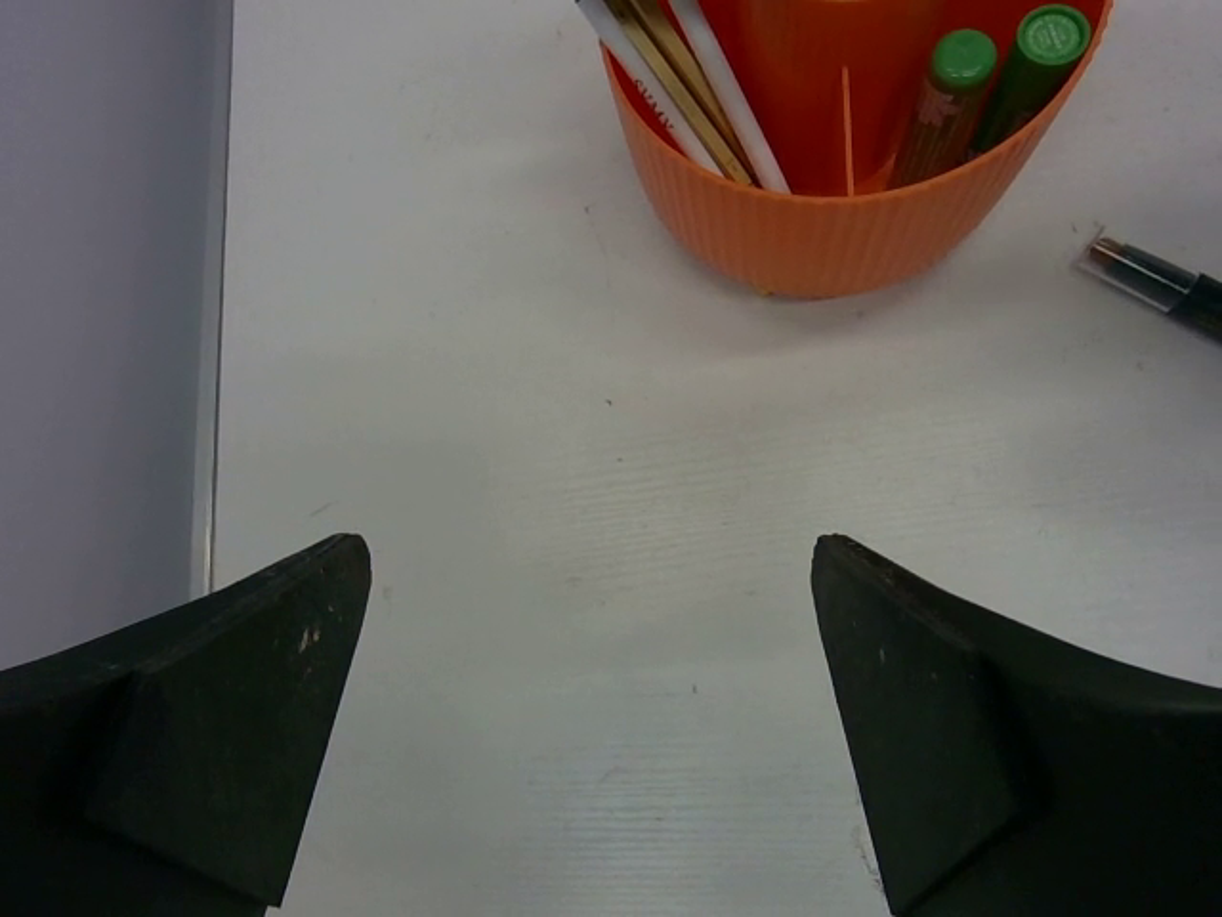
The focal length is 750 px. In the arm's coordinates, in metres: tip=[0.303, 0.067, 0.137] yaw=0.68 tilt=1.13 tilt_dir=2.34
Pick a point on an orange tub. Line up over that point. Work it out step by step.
Orange tub: at (860, 237)
Going straight down, the gripper lands at: (669, 596)
Gap right in the image ≈ 0.069 m
Gap up in the image ≈ 0.101 m
Image right, in the arm's axes = (cos(yaw), sin(yaw)) = (cos(0.68), sin(0.68)) = (0.778, 0.629)
Image up, in the arm's axes = (-sin(yaw), cos(yaw)) = (-0.629, 0.778)
Move = gap right × image right + gap up × image up = 0.069 × (0.778, 0.629) + 0.101 × (-0.629, 0.778) = (-0.010, 0.122) m
New position = tip + move = (0.303, 0.067) + (-0.010, 0.122) = (0.293, 0.189) m
Distance to move = √((-0.010)² + 0.122²) = 0.122 m
Already lined up (within 0.02 m)? 0.122 ≥ 0.02, so no
